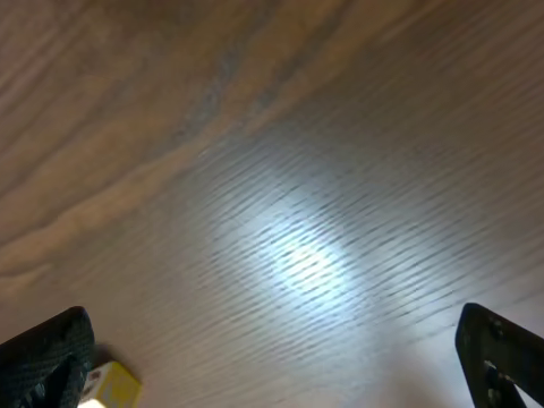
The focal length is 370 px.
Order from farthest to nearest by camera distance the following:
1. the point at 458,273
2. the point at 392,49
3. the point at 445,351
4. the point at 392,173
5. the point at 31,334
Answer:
the point at 445,351 > the point at 458,273 > the point at 392,173 > the point at 392,49 > the point at 31,334

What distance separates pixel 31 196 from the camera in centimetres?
19.8

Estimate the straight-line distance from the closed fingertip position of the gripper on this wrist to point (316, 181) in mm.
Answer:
104

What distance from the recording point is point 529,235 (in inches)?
7.51

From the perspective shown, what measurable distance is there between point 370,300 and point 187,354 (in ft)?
0.401

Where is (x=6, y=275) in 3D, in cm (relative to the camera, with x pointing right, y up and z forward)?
(-16.3, -4.4, 22.1)

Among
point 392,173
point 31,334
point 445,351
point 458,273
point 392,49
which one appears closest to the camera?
point 31,334

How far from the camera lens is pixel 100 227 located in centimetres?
20.3

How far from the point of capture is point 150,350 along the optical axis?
0.240m

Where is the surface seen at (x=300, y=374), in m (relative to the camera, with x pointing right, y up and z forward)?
(0.019, -0.112, 0.241)

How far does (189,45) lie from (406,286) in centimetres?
16.8

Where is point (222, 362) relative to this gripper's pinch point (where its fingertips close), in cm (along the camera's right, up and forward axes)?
(-3.1, -6.9, 14.5)

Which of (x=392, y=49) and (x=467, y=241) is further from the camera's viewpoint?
(x=467, y=241)

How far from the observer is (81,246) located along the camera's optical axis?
209mm

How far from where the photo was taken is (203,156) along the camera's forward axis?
0.183 metres

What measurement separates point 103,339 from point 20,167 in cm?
12.0

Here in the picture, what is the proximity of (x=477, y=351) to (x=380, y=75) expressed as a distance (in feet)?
0.391

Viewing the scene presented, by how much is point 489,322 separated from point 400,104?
111 millimetres

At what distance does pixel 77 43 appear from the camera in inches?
6.43

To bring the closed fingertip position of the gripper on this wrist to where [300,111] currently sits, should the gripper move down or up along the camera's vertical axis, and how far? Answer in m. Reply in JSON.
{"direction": "up", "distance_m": 0.077}

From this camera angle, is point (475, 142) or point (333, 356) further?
point (333, 356)

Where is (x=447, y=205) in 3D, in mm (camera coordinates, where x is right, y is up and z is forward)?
(89, -1, 186)

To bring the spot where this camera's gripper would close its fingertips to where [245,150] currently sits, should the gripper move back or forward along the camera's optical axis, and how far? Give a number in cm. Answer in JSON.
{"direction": "forward", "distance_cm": 8.5}

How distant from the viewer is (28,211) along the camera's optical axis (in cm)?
20.2

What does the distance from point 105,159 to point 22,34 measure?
0.213 feet

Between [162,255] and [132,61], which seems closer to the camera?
[132,61]

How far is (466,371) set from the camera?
0.093 metres
